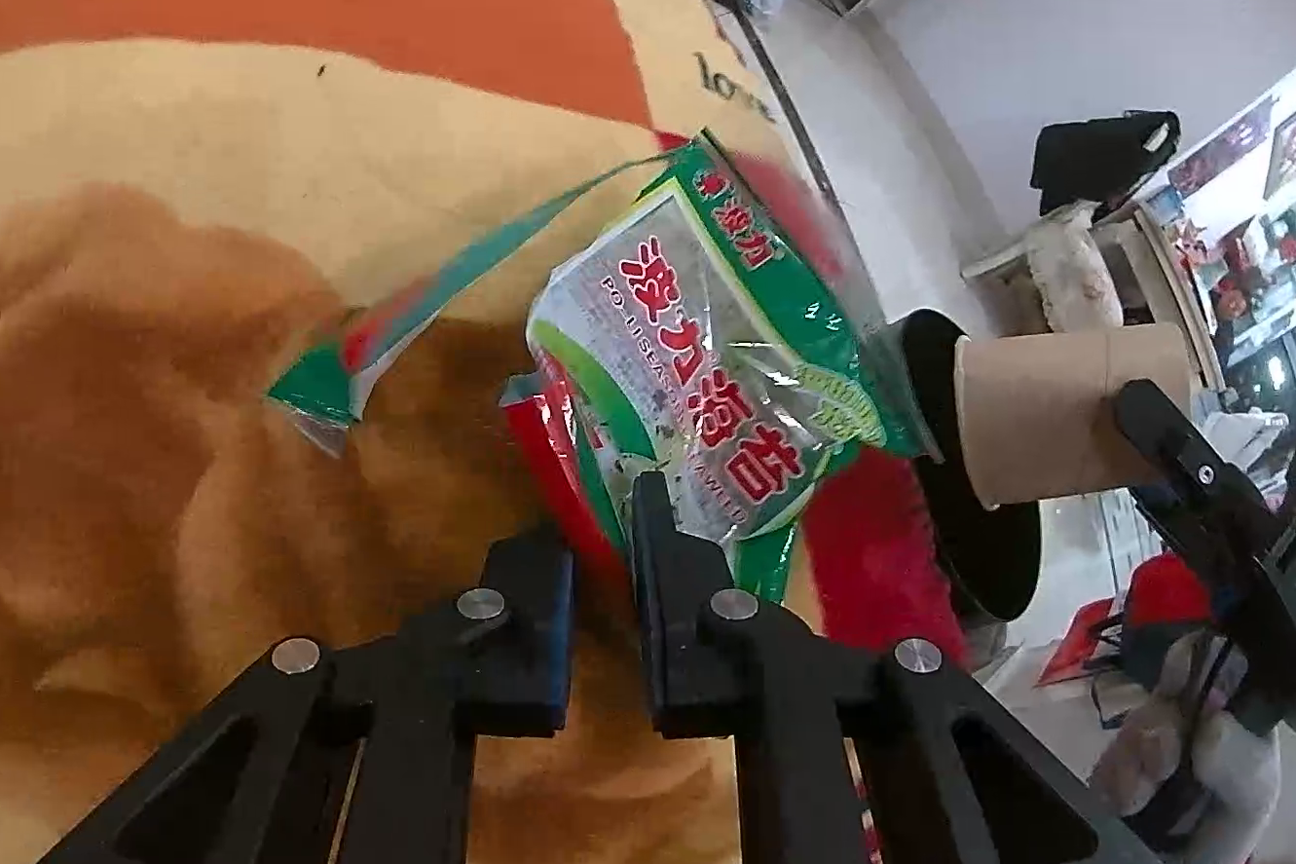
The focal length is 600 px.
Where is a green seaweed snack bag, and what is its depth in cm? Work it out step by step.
Position in the image: (699, 350)
Edges: (589, 248), (798, 517)
Size in pixels = √((798 − 589)² + (517 − 248)²) = 341 px
Physical size ≈ 7.8 cm
Depth = focal length × physical size ÷ size in pixels = 600 × 7.8 ÷ 341 = 13.7 cm
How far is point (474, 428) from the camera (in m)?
0.128
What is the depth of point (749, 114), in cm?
26.7
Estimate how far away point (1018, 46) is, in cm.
205.7
